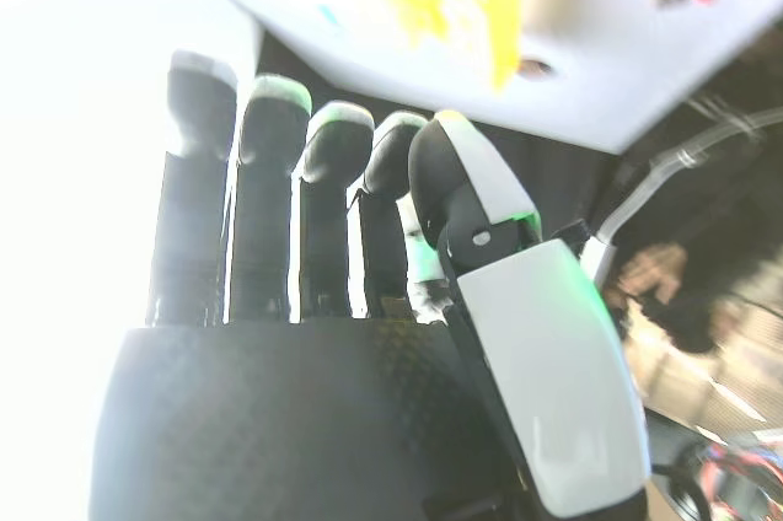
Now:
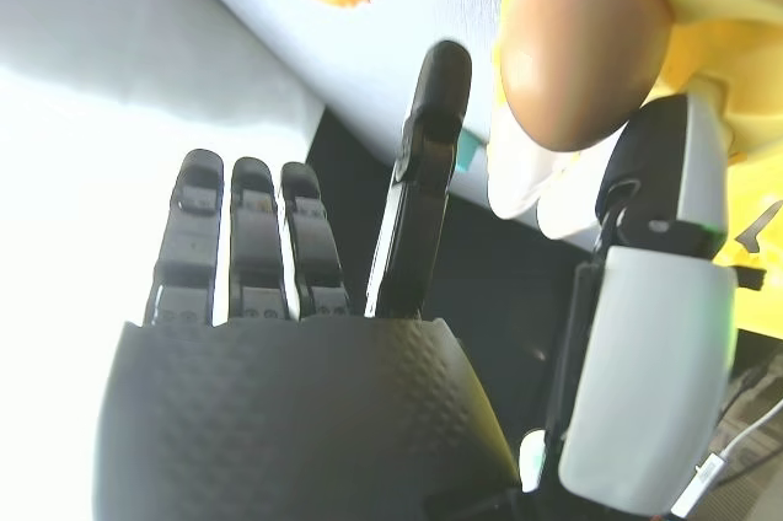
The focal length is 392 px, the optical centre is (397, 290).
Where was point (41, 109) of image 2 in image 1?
[82, 35]
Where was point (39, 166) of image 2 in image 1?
[85, 72]
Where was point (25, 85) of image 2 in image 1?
[72, 19]
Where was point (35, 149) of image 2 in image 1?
[81, 60]
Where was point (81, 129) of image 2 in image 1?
[107, 50]
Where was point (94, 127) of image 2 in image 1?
[114, 49]
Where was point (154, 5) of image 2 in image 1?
out of view
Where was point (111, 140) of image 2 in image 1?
[125, 59]
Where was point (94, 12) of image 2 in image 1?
out of view
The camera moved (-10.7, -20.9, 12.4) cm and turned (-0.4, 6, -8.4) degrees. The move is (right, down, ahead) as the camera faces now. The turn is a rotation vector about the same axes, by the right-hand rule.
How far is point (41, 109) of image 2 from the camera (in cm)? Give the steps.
In image 1: (82, 35)
Lens distortion: too large to triangulate
Depth ≈ 23.2 cm
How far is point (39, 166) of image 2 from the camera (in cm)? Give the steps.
In image 1: (85, 72)
Lens distortion: too large to triangulate
Depth ≈ 24.5 cm
